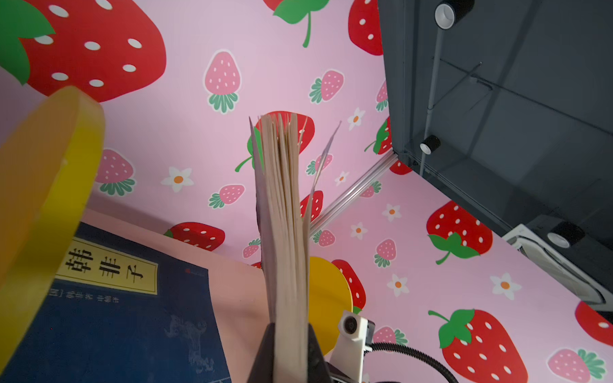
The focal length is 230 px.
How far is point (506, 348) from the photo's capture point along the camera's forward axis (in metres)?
0.60

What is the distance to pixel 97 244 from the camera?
0.17 metres

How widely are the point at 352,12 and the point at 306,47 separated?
0.11 m

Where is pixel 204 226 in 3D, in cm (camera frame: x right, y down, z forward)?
(-27.9, 9.0, 59.3)

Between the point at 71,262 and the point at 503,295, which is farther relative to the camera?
the point at 503,295

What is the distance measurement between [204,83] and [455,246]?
2.590ft

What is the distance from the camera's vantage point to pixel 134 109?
1.150 ft

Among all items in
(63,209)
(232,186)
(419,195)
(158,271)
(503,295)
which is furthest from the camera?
(419,195)

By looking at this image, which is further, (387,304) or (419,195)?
(419,195)

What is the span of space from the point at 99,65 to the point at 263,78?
25.0cm

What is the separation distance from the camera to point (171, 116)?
389 millimetres

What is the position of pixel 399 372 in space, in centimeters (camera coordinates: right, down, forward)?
(26.8, 49.0, 65.2)

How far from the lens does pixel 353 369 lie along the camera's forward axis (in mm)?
291

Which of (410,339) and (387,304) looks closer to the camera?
(410,339)

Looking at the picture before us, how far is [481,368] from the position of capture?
1.968ft

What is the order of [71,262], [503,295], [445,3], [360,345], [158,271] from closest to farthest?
[71,262] → [158,271] → [360,345] → [503,295] → [445,3]

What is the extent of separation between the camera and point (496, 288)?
25.71 inches

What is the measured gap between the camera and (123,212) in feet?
1.44

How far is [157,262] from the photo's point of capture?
0.705 feet

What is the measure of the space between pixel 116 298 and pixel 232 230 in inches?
20.14

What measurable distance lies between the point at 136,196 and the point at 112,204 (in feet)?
0.14

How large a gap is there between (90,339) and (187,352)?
0.08 metres

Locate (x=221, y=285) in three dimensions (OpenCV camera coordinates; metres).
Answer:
(-0.135, 0.138, 0.341)
